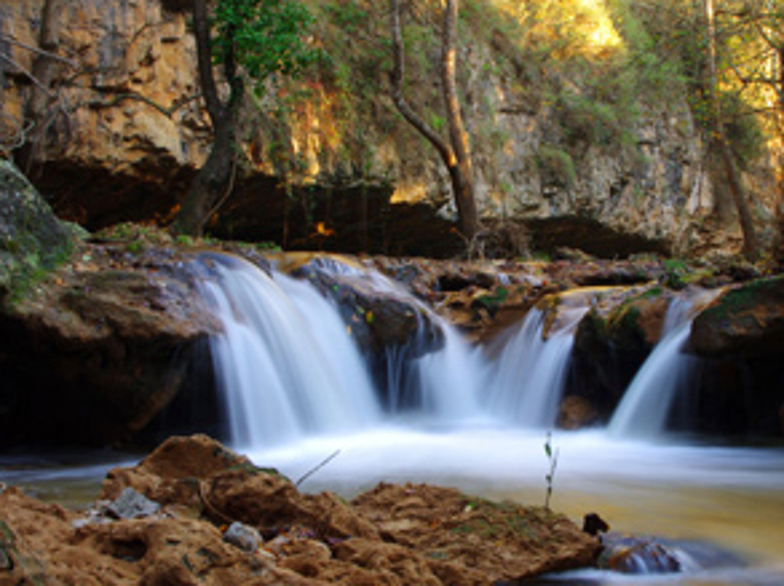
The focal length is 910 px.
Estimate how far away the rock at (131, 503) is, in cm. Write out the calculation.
Edge pixels: (107, 504), (160, 504)
Actual span ≈ 20.2 cm
Span in pixels = 160 - 107 = 53 px
Distance = focal length · actual span / span in pixels = 910 · 20.2 / 53 = 346.8 cm
